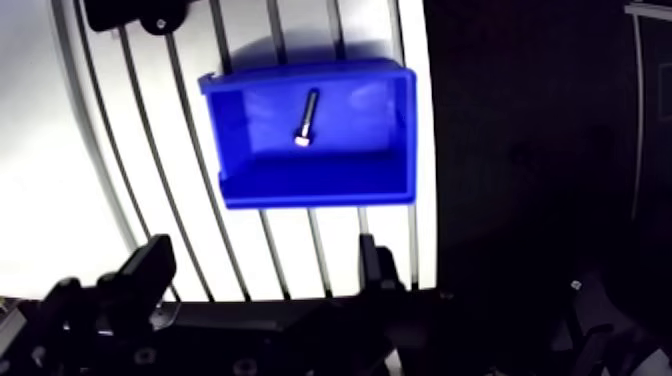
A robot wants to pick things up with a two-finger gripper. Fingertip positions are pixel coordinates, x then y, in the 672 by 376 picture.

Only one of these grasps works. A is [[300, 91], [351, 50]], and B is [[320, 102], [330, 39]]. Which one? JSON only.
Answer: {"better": "B", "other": "slips"}

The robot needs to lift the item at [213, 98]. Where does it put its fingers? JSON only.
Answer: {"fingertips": [[305, 153], [344, 210]]}

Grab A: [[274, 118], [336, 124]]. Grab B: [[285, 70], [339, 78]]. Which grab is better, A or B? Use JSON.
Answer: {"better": "A", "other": "misses"}

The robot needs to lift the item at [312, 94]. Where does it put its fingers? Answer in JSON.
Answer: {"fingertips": [[291, 113], [329, 117]]}

